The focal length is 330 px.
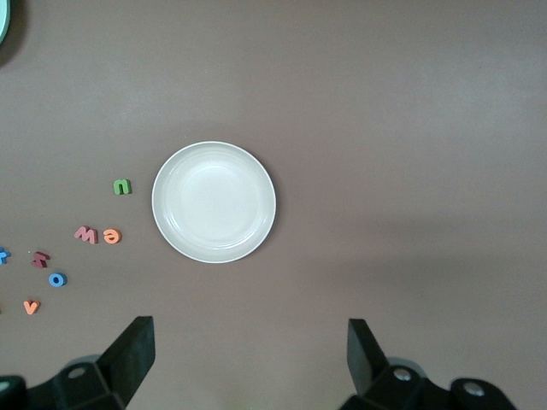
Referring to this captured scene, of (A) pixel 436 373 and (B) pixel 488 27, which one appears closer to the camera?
(B) pixel 488 27

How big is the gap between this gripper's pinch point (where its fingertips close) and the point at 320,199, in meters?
0.407

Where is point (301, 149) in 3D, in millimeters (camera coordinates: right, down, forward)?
(42, -92, 540)

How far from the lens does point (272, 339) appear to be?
1.977ft

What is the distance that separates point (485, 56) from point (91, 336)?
823mm

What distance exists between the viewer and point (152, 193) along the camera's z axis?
52.5cm

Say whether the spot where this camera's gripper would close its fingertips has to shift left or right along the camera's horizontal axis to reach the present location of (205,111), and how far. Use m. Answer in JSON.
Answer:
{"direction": "left", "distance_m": 0.102}

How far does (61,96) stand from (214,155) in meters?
0.262

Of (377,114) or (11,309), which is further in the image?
(11,309)

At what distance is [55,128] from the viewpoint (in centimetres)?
53.3

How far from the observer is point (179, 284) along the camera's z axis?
1.912 feet

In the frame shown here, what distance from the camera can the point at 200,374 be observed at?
61.6cm

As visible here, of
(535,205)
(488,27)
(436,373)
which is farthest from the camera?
(436,373)

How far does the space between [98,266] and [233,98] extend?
1.221 feet

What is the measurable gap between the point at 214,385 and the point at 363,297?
1.067ft

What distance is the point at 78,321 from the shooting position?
0.596 meters

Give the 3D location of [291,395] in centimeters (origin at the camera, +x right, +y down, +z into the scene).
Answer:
(2.9, 36.1, 62.4)

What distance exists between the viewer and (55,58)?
51.4 cm

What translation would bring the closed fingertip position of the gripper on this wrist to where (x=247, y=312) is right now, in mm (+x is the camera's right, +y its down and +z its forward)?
(-40, 130, 429)

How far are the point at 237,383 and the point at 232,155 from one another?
425 mm

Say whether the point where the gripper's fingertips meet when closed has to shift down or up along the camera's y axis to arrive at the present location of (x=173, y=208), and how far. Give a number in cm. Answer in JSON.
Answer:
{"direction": "up", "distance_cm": 5.6}

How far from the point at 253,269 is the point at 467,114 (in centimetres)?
43.7

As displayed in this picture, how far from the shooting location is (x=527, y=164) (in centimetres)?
54.4

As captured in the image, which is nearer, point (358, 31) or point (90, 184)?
point (358, 31)

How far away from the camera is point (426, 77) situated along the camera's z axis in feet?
1.704

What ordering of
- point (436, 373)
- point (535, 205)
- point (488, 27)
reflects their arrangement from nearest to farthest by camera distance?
point (488, 27)
point (535, 205)
point (436, 373)

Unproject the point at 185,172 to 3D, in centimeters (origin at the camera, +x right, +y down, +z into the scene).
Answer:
(-14.7, -5.6, 54.1)
